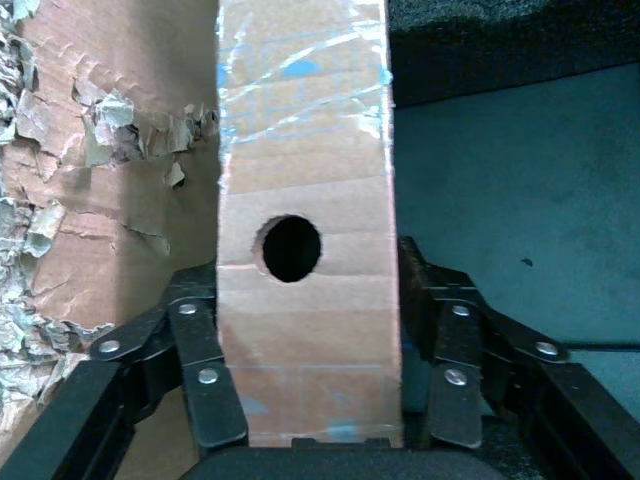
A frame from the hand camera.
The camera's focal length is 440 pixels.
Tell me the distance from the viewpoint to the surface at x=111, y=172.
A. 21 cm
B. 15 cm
B
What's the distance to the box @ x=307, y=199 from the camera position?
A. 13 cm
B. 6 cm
A
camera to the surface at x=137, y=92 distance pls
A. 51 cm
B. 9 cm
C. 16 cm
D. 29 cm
C
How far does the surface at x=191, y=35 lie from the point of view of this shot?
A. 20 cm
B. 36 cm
A
